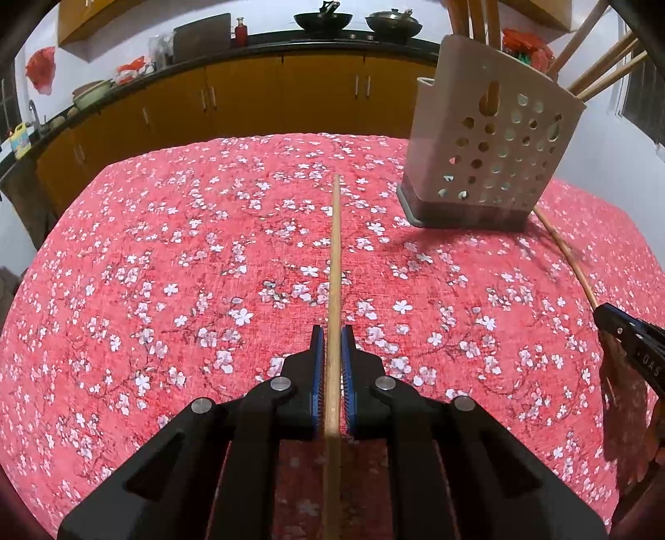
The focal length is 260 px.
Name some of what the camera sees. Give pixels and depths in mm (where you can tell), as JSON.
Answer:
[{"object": "wooden chopstick", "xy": [336, 249], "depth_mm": 156}, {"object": "red floral tablecloth", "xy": [187, 270], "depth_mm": 154}, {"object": "sink", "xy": [39, 129]}, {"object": "beige perforated utensil holder", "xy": [491, 137], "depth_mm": 128}]

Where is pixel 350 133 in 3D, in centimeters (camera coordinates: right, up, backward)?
(9.7, 70.9, -119.6)

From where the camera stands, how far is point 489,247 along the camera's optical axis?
0.582ft

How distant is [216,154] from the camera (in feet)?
0.860

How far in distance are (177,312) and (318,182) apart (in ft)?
0.522

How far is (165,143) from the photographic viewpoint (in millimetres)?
1086

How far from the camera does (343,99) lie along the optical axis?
1.045 meters

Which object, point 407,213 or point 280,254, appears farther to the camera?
point 407,213

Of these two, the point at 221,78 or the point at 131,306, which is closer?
the point at 131,306

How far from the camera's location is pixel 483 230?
191 mm

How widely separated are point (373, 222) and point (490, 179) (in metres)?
0.098

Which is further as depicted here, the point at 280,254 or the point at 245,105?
the point at 245,105

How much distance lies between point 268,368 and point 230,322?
0.035 meters

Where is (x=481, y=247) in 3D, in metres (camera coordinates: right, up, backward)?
(0.117, 0.018, -0.177)

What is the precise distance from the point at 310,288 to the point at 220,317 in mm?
55

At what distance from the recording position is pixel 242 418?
60mm

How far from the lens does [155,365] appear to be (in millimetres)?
111

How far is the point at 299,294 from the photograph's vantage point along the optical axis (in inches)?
5.76
